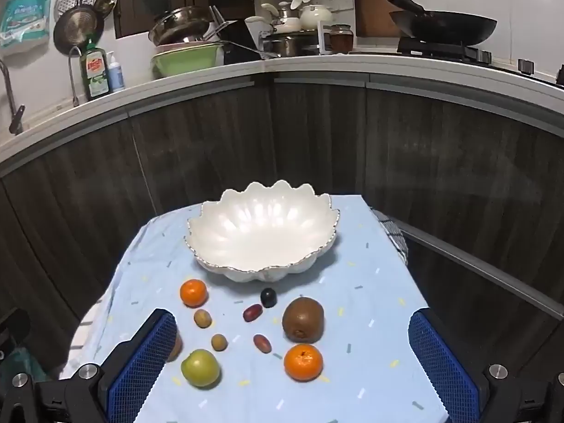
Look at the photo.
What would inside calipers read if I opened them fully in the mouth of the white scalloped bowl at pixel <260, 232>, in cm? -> 26.7 cm
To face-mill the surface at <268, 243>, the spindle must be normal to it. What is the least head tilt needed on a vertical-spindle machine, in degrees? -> 1°
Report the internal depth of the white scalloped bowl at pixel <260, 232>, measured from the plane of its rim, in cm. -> 6.1 cm
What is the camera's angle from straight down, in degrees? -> 60°
